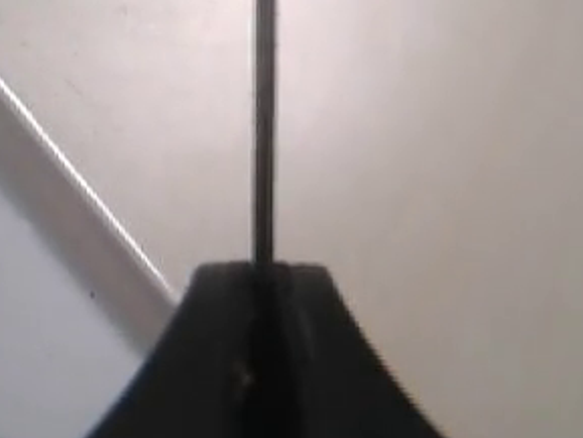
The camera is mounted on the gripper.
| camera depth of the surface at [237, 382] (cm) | 9.1 |
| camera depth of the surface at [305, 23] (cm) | 44.1 |
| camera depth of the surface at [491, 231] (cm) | 49.9 |
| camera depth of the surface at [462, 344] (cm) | 44.6 |
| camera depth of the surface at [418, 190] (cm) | 46.3 |
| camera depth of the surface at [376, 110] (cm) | 46.0 |
